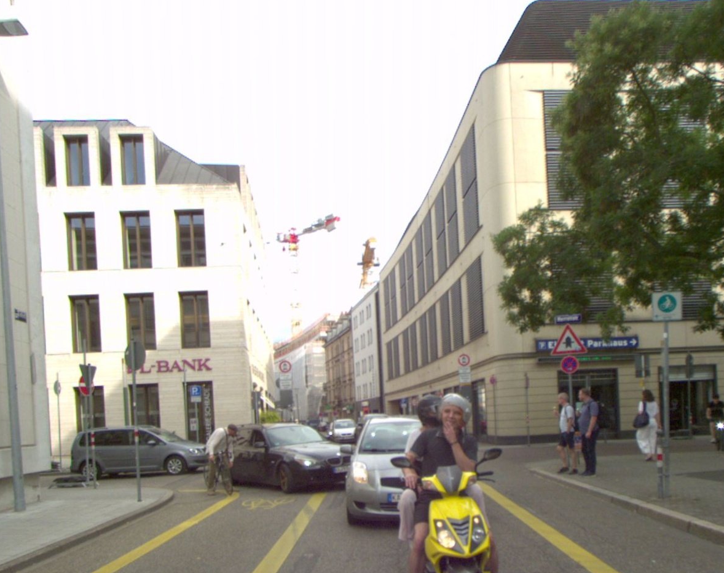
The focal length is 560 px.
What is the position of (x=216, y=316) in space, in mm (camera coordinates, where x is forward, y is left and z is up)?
(25810, 6545, -1394)

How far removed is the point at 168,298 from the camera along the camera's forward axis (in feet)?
84.8

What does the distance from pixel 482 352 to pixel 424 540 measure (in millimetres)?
26315

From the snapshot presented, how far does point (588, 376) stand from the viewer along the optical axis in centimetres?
2416

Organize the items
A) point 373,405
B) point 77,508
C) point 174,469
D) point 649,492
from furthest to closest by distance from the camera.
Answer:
point 373,405, point 174,469, point 77,508, point 649,492

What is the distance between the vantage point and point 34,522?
29.8 ft

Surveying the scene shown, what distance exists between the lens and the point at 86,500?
38.6 feet

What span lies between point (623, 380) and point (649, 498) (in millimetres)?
19496

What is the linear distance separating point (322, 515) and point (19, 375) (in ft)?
21.3

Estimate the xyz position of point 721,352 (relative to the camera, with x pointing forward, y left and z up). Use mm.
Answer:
(26660, -17365, -3112)

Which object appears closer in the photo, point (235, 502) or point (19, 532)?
point (19, 532)

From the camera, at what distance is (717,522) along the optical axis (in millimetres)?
6494

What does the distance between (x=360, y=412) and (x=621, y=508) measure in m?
70.0

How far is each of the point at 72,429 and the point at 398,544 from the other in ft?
80.2

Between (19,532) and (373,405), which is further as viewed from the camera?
(373,405)

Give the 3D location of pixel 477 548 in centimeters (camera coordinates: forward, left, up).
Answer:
(359, -81, -180)

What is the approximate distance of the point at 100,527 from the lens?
8672mm

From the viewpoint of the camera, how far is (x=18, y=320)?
433 inches

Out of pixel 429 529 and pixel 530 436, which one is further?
pixel 530 436

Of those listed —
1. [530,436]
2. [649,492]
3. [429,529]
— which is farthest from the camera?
[530,436]

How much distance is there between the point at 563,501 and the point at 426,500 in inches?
261

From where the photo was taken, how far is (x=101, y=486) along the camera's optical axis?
16037 millimetres

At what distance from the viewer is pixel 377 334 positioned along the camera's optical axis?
67759 millimetres
